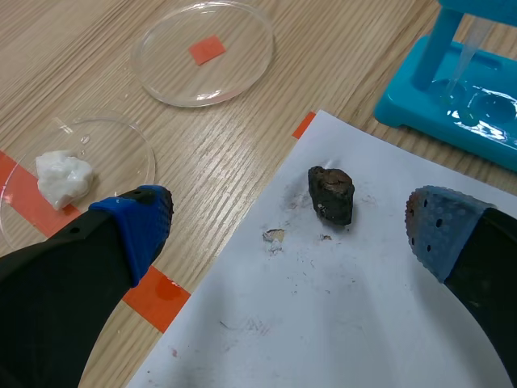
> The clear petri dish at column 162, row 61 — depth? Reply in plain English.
Its depth is about 209 millimeters.
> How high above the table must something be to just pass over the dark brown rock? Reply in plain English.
Its top is 21 millimeters up.
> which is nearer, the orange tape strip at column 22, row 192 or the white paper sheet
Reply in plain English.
I'd say the white paper sheet.
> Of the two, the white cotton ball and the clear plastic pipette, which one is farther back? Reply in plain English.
The white cotton ball sits farther back.
